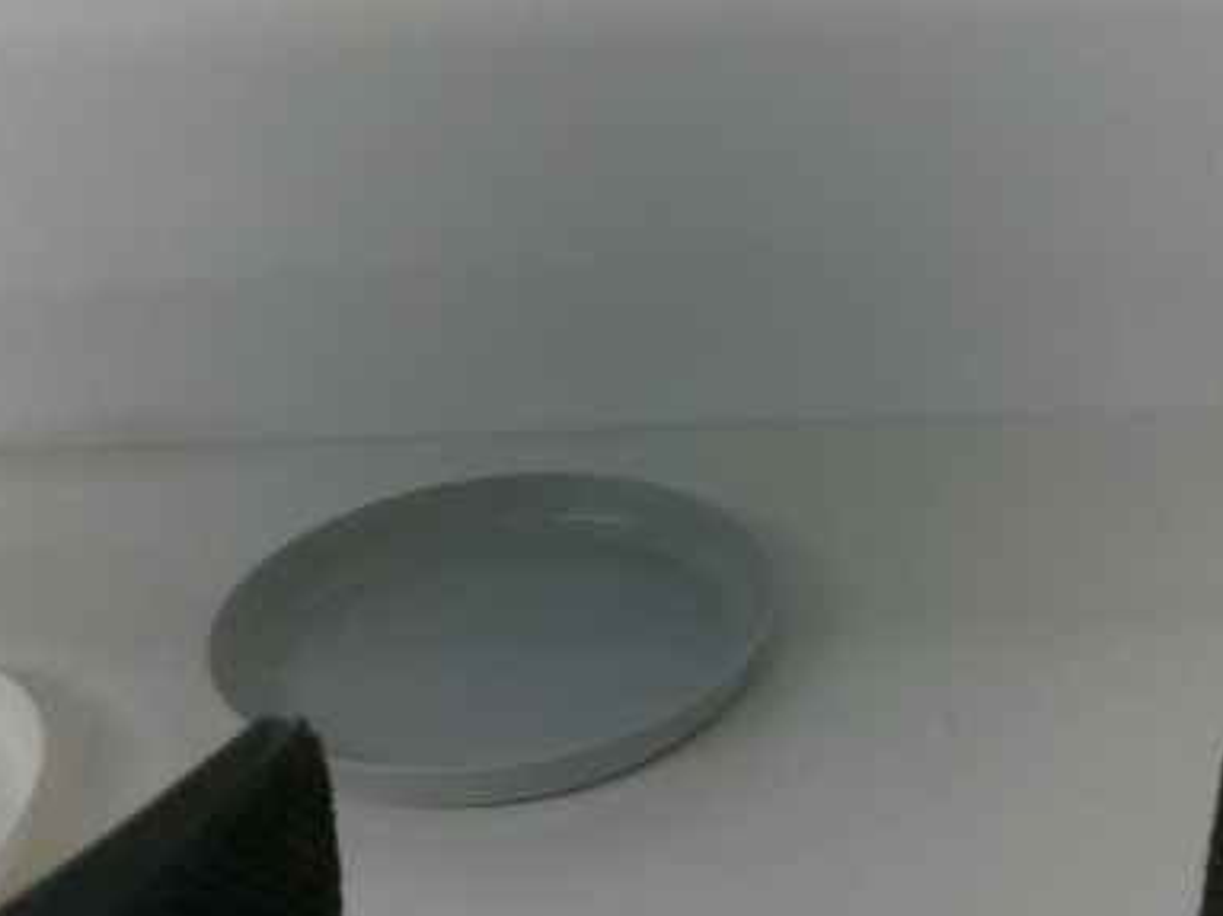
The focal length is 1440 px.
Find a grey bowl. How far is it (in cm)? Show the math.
Location: (509, 630)
Endpoints: (216, 679), (773, 600)
Size in pixels = sqrt((773 - 216)**2 + (679 - 600)**2) = 563 px
Physical size ~ 18.2 cm
Distance = focal length * physical size / size in pixels = 1440 * 18.2 / 563 = 46.6 cm
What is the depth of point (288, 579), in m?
0.513
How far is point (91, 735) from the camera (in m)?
0.458
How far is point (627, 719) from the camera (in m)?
0.449
